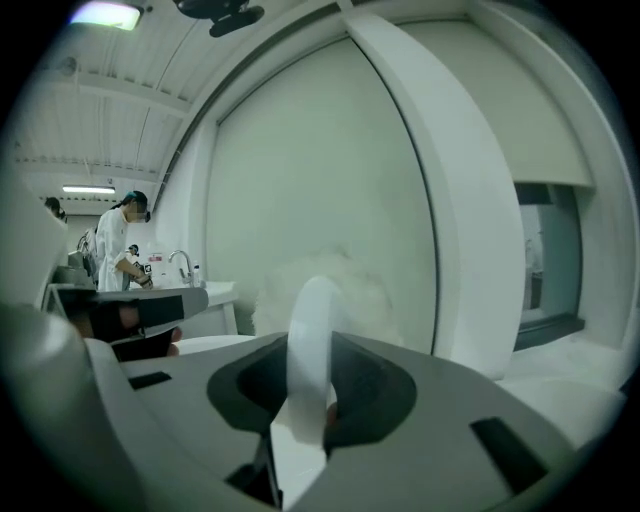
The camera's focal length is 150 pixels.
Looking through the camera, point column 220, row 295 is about 61 cm away.
